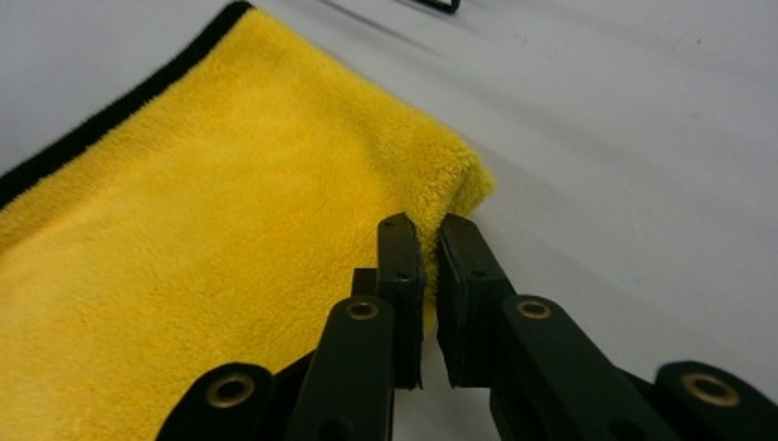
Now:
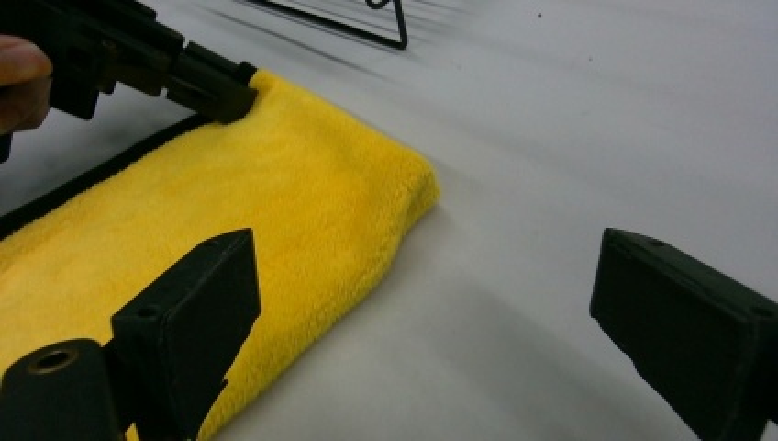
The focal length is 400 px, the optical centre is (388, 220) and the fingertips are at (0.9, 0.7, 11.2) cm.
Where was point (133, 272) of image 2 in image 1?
[106, 296]
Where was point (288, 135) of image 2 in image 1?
[309, 122]
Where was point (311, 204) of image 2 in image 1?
[342, 221]
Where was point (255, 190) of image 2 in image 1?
[268, 195]
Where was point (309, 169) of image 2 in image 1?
[336, 168]
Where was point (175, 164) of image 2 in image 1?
[159, 153]
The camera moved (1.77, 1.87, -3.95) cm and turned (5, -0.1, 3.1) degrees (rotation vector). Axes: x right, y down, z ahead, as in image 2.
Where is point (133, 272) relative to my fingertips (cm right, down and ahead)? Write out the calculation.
Match in image 1: (106, 296)
Lens distortion: small
Corrected for the turn = (106, 296) rotated by (-5, 0.1, -3.1) degrees = (106, 348)
Shift in y = 348 - 272 = 76 px
Pixels from centre = 348 - 220 = 128 px
Depth = (focal length * move down - pixels from centre * move ahead) / shift = (400 * 1.87 - 128 * (-3.95)) / 76 = (748 - (-505.6)) / 76 = 1253.6 / 76 = 16.5 cm
Right of the camera ≈ -10.7 cm
Down from the camera ≈ 2.2 cm
From the fingertips = (right, down, depth) - fingertips = (-10.7, 2.2, 16.5) - (0.9, 0.7, 11.2) = (-11.6, 1.5, 5.3) cm
Is that point where the fingertips would close? no
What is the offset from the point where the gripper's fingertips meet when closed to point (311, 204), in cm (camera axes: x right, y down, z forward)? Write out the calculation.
Match in image 1: (342, 221)
Lens distortion: small
Corrected for the turn = (342, 221) rotated by (-5, 0.1, -3.1) degrees = (344, 258)
Shift in y = 258 - 204 = 54 px
Pixels from centre = 258 - 220 = 38 px
Depth = (focal length * move down - pixels from centre * move ahead) / shift = (400 * 1.87 - 38 * (-3.95)) / 54 = (748 - (-150.1)) / 54 = 898.1 / 54 = 16.6 cm
Right of the camera = (x - centre x) * depth / focal length = (311 - 388) * 16.6 / 400 = -3.2 cm
Down from the camera = (y - centre y) * depth / focal length = (204 - 220) * 16.6 / 400 = -0.7 cm
From the fingertips = (right, down, depth) - fingertips = (-3.2, -0.7, 16.6) - (0.9, 0.7, 11.2) = (-4.1, -1.4, 5.4) cm
Is that point where the fingertips would close? no
